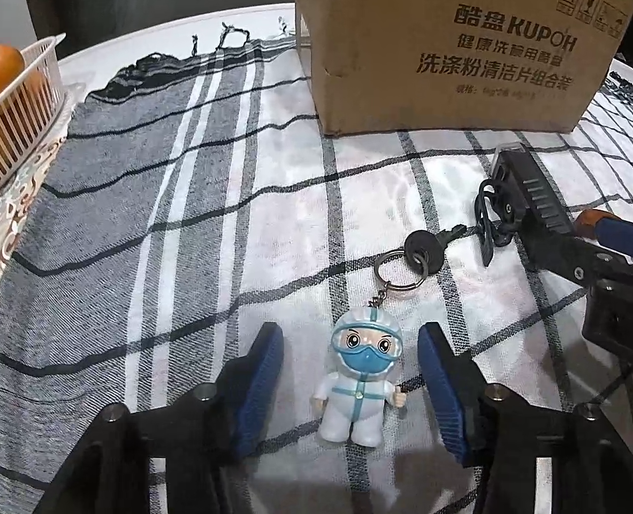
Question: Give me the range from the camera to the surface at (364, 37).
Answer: roughly 13.9 centimeters

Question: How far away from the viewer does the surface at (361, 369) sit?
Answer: roughly 10.4 centimeters

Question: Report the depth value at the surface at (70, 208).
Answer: roughly 17.2 centimeters

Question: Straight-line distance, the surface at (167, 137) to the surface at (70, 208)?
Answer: roughly 8.5 centimeters

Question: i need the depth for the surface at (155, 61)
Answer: roughly 26.5 centimeters

